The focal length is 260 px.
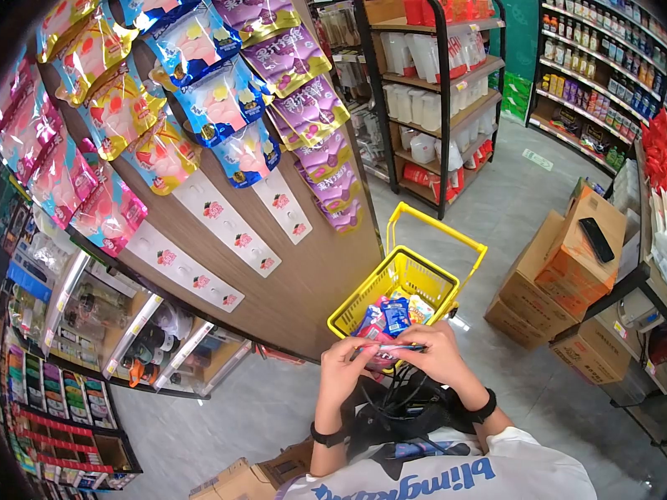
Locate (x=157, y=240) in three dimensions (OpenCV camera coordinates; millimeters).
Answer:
(-308, -21, 370)

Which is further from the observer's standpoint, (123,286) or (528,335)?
(528,335)

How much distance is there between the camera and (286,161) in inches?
18.51

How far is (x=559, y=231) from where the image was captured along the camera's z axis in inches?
28.92

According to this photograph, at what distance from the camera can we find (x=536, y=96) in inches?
61.39

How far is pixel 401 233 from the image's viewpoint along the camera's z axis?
1497mm

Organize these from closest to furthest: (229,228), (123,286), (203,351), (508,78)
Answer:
1. (229,228)
2. (123,286)
3. (203,351)
4. (508,78)

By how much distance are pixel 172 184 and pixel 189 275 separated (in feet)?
0.667

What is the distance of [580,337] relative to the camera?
2.012 ft

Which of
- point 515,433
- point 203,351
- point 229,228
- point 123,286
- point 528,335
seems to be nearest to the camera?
point 515,433

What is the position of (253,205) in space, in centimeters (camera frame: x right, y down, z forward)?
(-15.6, -8.6, 47.4)

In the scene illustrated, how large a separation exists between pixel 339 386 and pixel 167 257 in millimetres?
371

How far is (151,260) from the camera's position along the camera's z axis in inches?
14.89

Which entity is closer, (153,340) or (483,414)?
(483,414)

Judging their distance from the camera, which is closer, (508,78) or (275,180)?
(275,180)

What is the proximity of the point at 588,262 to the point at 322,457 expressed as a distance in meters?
0.811

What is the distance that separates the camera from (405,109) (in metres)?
1.100

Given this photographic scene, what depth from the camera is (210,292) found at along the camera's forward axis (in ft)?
1.665

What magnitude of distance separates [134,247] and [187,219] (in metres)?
0.113

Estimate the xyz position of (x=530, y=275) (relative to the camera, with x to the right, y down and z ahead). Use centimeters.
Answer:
(70.9, 8.6, 72.3)

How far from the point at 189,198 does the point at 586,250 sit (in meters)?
0.982

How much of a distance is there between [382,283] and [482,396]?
28.65 inches

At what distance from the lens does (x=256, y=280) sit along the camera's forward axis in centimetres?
59.9
